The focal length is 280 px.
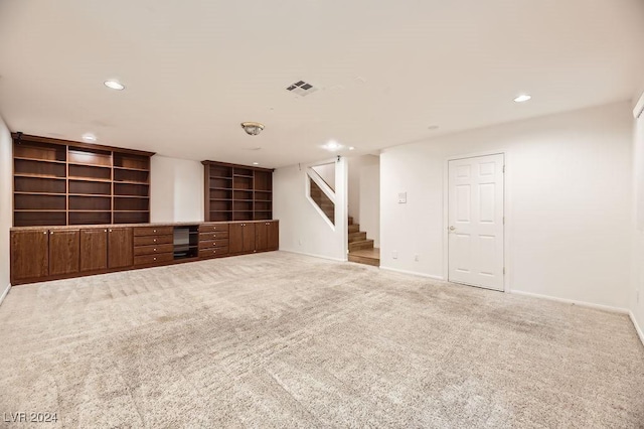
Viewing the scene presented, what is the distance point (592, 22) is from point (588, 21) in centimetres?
4

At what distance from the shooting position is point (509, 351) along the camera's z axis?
2.29 meters

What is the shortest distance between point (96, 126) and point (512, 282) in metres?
6.43

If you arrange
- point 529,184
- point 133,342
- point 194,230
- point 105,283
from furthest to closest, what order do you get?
point 194,230 > point 105,283 > point 529,184 > point 133,342

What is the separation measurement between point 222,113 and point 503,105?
341 cm

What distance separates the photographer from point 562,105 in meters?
3.24

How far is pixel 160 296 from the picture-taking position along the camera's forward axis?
12.2 feet

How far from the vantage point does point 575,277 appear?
3422 millimetres

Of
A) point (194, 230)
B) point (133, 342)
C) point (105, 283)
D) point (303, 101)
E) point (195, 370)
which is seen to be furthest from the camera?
point (194, 230)

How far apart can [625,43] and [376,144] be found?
11.1 ft

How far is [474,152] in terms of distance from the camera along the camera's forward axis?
4242 millimetres

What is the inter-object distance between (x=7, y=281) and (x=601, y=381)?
6773mm

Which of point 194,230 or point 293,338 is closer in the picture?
point 293,338

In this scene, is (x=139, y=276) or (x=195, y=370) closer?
(x=195, y=370)

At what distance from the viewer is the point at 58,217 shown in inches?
204

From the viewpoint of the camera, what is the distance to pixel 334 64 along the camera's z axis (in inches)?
92.0

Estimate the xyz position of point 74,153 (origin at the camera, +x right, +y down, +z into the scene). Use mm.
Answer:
(-4692, -1156, 5227)

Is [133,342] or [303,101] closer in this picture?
[133,342]

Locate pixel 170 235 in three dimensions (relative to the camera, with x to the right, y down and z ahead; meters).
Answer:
(-3.24, 0.44, 5.88)

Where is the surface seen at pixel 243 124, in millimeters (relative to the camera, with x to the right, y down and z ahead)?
(-1111, -1267, 3871)

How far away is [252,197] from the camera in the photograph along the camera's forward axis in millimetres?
7949

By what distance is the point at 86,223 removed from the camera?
5461 mm

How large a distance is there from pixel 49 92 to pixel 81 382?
2.87 m
